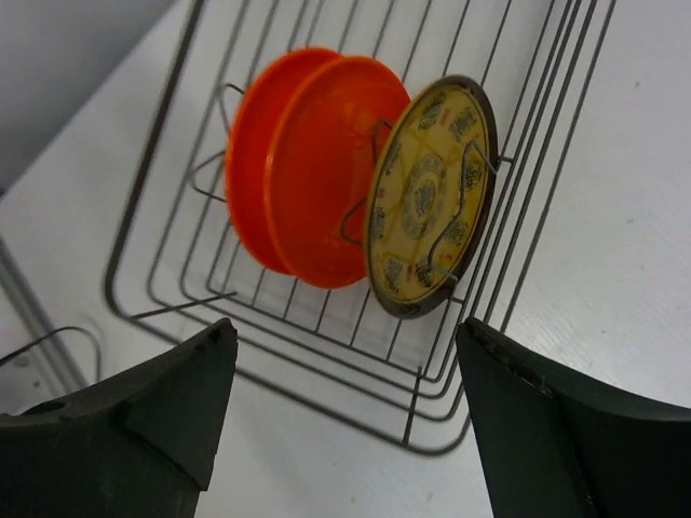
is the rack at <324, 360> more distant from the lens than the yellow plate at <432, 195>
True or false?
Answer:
True
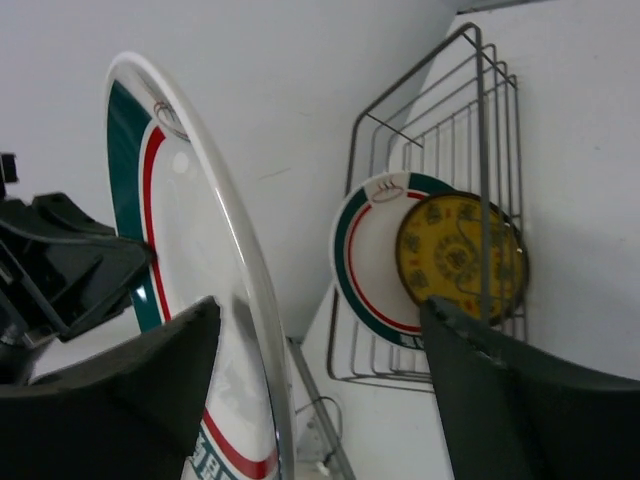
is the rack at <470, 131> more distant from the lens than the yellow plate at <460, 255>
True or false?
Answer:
True
